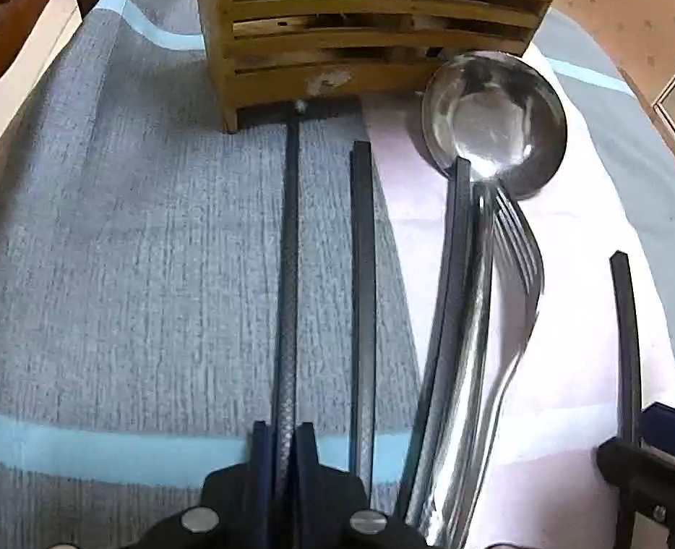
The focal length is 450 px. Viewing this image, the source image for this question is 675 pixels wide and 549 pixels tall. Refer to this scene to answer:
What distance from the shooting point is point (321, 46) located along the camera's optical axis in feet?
0.495

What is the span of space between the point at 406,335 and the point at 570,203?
11.1cm

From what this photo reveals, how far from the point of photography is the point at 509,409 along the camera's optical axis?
0.134 metres

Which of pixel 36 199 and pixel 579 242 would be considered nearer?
pixel 36 199

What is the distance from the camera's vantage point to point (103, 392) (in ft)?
0.376

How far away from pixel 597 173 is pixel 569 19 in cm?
18.6

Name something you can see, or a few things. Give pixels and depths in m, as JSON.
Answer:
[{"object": "steel spoon", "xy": [494, 124], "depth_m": 0.169}, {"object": "black chopstick", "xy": [290, 269], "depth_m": 0.148}, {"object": "cloth", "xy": [108, 269], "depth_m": 0.134}, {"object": "steel fork", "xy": [522, 265], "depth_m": 0.158}]

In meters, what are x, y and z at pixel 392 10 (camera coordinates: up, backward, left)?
(0.097, -0.142, -0.023)

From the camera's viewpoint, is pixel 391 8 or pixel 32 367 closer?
pixel 32 367

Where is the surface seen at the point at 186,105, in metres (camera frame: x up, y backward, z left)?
(0.076, -0.180, 0.064)

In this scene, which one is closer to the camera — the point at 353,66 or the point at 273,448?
the point at 273,448

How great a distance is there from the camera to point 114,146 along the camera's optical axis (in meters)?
0.161

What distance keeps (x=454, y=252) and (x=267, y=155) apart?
3.19 inches

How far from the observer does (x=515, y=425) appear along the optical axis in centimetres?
13.2

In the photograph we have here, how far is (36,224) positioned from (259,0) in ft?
0.360

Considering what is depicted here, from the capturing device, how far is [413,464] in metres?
0.122

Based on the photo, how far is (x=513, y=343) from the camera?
0.146 meters

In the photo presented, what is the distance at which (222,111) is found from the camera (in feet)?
0.559
